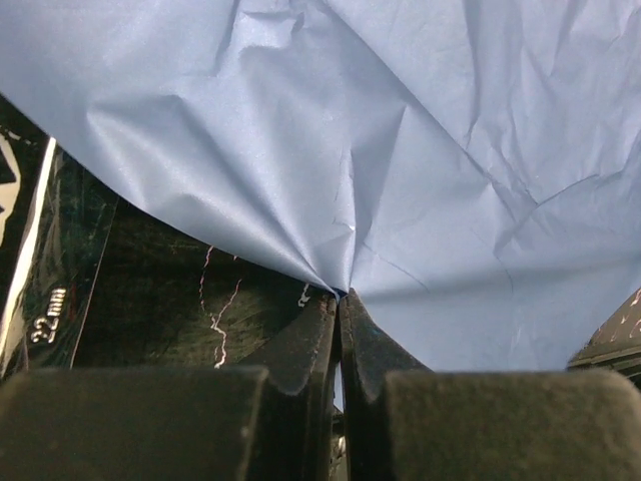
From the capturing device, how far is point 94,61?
107 millimetres

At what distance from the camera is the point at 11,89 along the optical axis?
0.100 meters

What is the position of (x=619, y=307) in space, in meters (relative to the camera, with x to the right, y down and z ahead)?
(0.252, 0.056, 0.347)

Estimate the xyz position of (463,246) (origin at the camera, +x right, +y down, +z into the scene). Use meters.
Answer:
(0.067, 0.003, 0.200)

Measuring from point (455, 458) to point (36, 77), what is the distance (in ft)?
0.383

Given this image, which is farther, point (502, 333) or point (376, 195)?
point (502, 333)

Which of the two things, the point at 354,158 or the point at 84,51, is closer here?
the point at 84,51

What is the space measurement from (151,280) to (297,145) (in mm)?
63

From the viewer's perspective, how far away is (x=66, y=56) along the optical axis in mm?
103

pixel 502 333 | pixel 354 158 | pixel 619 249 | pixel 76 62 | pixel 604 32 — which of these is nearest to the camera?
pixel 76 62

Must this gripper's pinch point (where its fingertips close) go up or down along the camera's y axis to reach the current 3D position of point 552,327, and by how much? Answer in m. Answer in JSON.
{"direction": "down", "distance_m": 0.040}

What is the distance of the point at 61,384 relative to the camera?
34mm

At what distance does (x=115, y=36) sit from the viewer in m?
0.107

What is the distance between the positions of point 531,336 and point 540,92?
0.513 feet

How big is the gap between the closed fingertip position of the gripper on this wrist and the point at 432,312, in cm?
8.0

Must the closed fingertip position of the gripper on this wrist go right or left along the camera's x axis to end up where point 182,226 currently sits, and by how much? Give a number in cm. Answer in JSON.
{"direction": "left", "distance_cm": 4.6}

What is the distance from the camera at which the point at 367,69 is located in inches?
5.73

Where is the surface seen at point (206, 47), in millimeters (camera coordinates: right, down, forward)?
(-30, -52, 118)

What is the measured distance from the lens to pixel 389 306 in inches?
7.41

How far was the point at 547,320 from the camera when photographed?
0.278 metres

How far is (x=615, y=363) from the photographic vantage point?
38.3 cm

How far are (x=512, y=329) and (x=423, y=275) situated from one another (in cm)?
10.8

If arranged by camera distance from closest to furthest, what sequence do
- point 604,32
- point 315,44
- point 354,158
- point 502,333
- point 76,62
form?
point 76,62 < point 315,44 < point 354,158 < point 604,32 < point 502,333

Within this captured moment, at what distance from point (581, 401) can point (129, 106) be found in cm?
11.7

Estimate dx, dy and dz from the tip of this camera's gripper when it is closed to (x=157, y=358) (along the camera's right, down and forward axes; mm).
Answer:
(-61, 21, 1)

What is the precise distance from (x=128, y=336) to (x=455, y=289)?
0.147m

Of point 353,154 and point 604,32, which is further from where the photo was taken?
point 604,32
